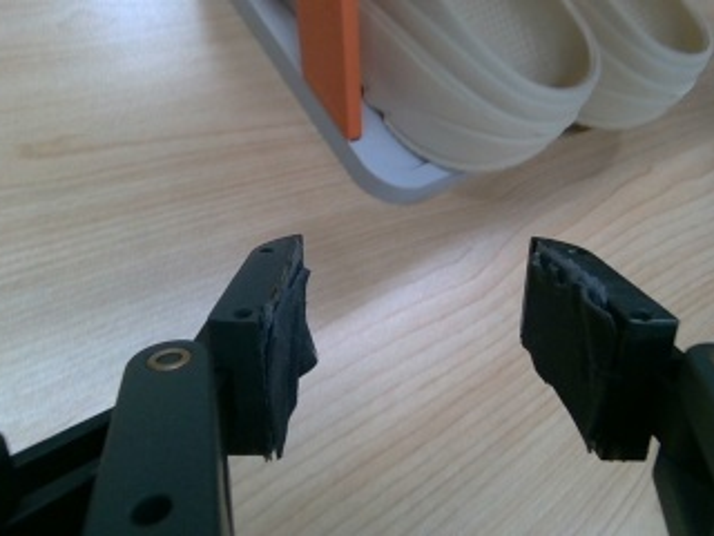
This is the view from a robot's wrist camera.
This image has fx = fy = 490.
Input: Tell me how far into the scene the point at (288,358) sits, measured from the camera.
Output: 91 mm
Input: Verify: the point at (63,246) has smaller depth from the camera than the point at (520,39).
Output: yep
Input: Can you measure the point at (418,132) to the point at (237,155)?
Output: 75 mm
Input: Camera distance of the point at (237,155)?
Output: 195 mm
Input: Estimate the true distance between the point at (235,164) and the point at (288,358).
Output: 123 mm
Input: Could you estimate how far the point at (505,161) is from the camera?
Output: 205 mm
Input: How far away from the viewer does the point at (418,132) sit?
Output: 205 mm
